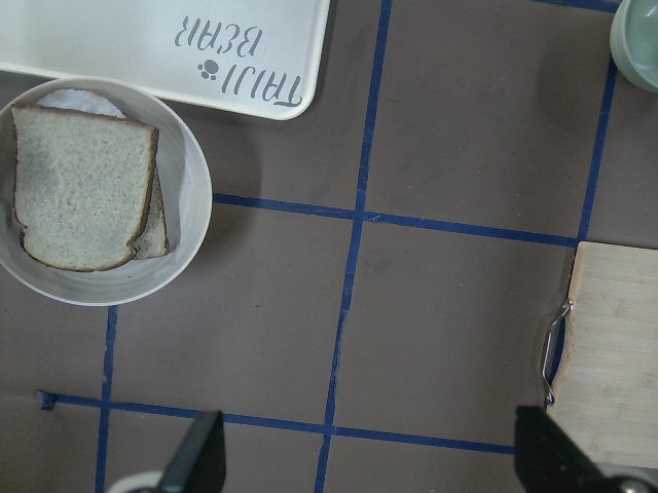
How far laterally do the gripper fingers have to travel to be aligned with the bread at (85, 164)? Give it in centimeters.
Left 21.9 centimeters.
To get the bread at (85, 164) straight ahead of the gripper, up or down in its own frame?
Up.
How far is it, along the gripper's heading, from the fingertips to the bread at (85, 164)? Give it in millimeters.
253 millimeters.
